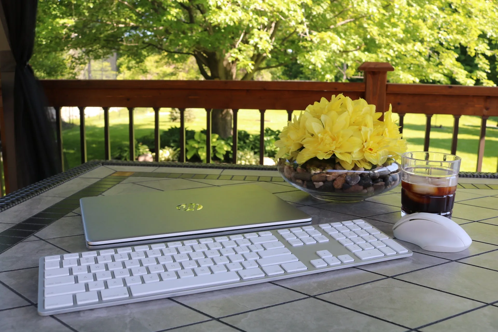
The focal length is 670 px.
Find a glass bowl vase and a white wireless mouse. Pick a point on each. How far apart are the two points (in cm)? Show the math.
Glass bowl vase: at (339, 178), depth: about 96.8 cm
White wireless mouse: at (432, 232), depth: about 82.9 cm
Difference across the image: about 11.5 cm
Depth difference = 96.8 - 82.9 = 13.9 cm
Total distance = sqrt(difference across the image^2 + depth difference^2) = sqrt(11.5^2 + 13.9^2) = 18.0 cm
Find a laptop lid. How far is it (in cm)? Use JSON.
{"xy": [183, 212], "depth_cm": 92.6}
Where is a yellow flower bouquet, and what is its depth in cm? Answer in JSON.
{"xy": [340, 150], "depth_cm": 94.5}
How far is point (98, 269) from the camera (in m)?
0.735
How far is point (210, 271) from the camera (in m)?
0.740
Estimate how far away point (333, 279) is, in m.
0.751
